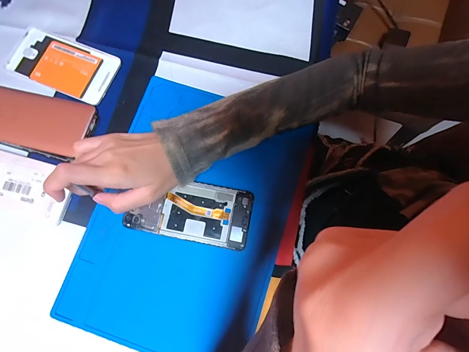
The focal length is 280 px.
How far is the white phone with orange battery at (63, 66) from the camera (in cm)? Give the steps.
Edges: (10, 54), (109, 86)
Actual size parallel to the image plane ≈ 14.5 cm
Size in the image = √((109 - 10)² + (86 - 54)²) = 104 px
Distance = focal length × actual size / size in the image = 280 × 14.5 / 104 = 39.0 cm
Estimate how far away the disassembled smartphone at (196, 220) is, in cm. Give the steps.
Edges: (124, 214), (246, 239)
Actual size parallel to the image plane ≈ 15.2 cm
Size in the image = √((246 - 124)² + (239 - 214)²) = 125 px
Distance = focal length × actual size / size in the image = 280 × 15.2 / 125 = 34.0 cm
